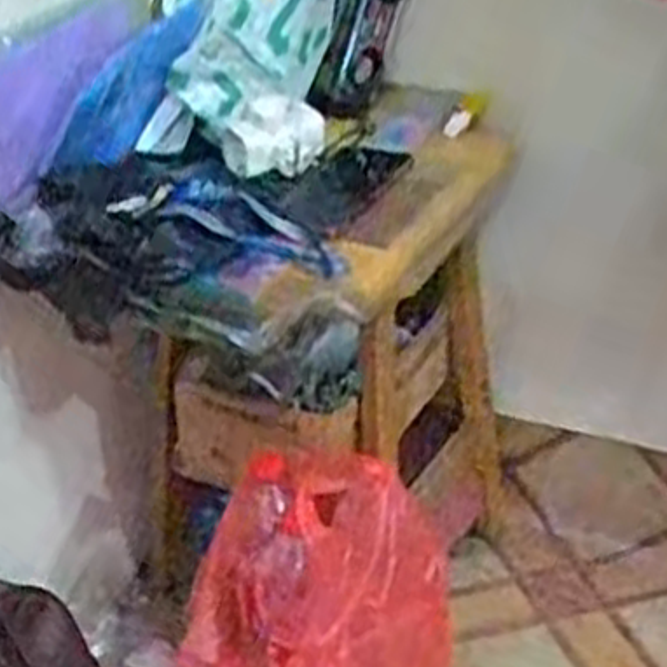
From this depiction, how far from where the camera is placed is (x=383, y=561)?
1180mm

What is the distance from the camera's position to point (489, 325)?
1402 millimetres

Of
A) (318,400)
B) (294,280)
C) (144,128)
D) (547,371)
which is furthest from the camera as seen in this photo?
(547,371)

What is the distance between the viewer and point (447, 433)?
1.503 meters

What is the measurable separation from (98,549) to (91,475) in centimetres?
11.4

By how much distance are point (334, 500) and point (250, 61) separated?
1.337ft

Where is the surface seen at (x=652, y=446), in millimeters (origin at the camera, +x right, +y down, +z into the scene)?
(363, 131, 1477)

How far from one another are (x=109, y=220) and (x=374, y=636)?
1.516 ft

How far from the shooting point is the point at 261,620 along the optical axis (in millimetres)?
1196

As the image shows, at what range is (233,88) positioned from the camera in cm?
115.8

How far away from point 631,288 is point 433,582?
371 mm

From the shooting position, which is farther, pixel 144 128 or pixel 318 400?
pixel 318 400

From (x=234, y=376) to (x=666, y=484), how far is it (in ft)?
1.934

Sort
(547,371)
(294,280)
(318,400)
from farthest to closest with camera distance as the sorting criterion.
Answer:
(547,371) → (318,400) → (294,280)

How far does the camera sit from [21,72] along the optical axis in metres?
1.081

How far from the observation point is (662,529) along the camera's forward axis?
4.987ft

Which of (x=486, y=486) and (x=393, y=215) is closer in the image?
(x=393, y=215)

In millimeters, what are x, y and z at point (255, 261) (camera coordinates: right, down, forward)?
(-66, -61, 1055)

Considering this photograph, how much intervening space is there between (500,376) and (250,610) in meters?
0.435

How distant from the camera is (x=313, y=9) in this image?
118.5 cm

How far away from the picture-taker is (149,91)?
3.749 feet

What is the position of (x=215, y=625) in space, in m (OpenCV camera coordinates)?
(-0.117, 0.293, 1.225)
